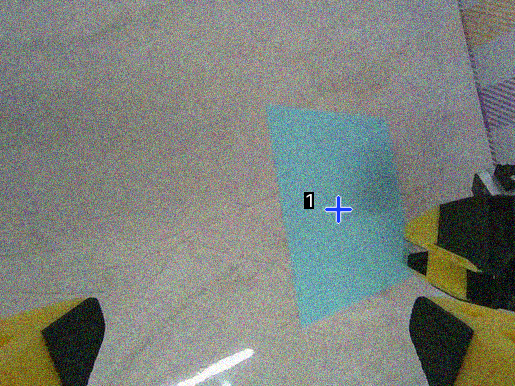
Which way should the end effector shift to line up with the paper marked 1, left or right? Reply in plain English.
The paper marked 1 is positioned to the gripper's right.
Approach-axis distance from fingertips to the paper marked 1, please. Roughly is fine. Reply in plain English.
The axial distance from the jaws to the paper marked 1 is 0.20 m.
